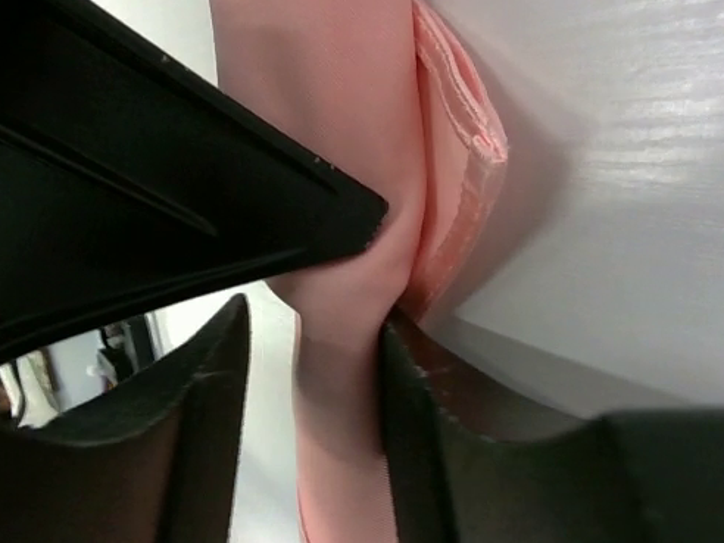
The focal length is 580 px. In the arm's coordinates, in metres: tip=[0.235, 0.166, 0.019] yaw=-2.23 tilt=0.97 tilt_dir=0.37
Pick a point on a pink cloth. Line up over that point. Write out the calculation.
Pink cloth: at (327, 46)
Where the gripper would land: (354, 293)
Error right in the image ~ 0.008 m, after correcting for the viewing angle (in raw pixels, the point is left of the landing spot)
Error up in the image ~ 0.067 m
Image right, in the arm's axes = (cos(yaw), sin(yaw)) = (cos(-2.23), sin(-2.23)) = (-0.612, -0.790)
Image up, in the arm's axes = (-sin(yaw), cos(yaw)) = (0.790, -0.612)
Move = error right * image right + error up * image up = 0.008 * (-0.612, -0.790) + 0.067 * (0.790, -0.612) = (0.048, -0.047) m
Goal = tip + move = (0.235, 0.166) + (0.048, -0.047) = (0.283, 0.119) m
Length of the move = sqrt(0.048**2 + (-0.047)**2) = 0.067 m
Lined up before moving (within 0.02 m)? 0.067 >= 0.02, so no
